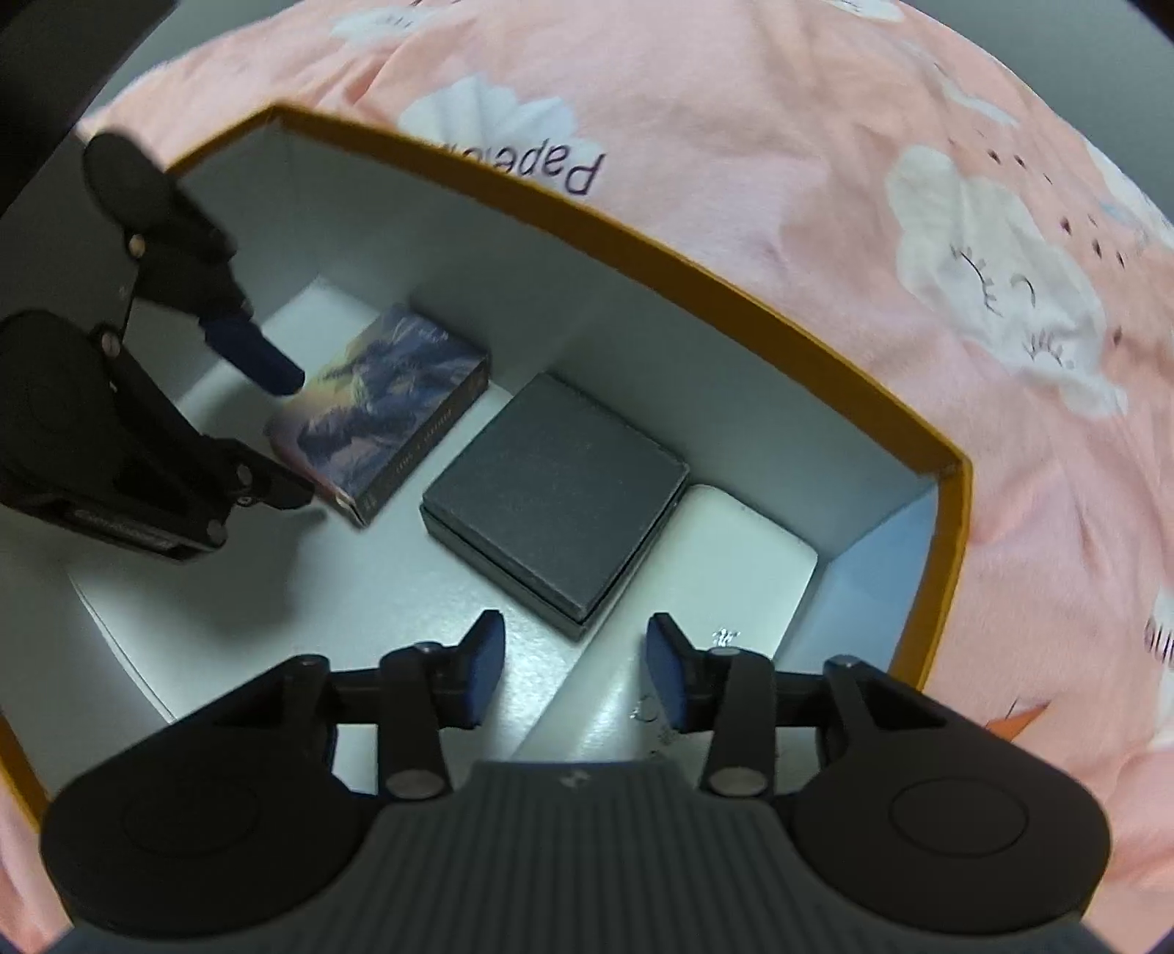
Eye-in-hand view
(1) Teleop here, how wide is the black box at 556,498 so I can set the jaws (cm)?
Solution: 6 cm.
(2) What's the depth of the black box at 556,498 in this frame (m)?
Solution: 0.16 m.
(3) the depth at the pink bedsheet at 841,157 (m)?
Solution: 0.16 m.
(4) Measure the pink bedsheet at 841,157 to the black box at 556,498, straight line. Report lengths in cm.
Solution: 16 cm.
